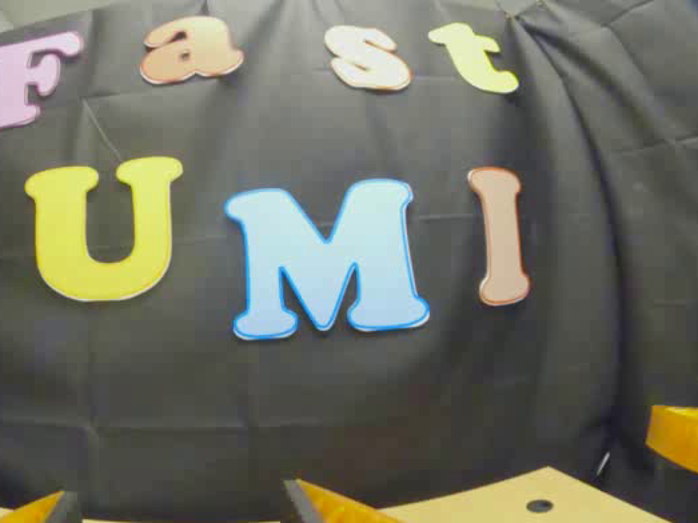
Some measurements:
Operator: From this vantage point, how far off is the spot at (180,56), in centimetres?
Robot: Around 85.4 centimetres.
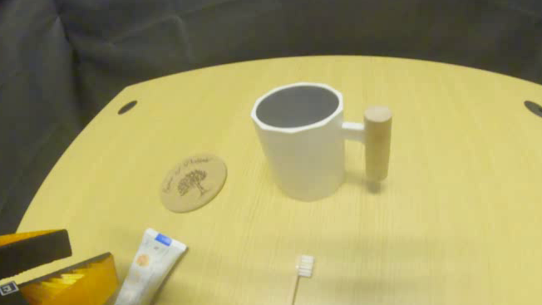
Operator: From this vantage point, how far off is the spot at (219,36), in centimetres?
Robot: Around 71.6 centimetres.
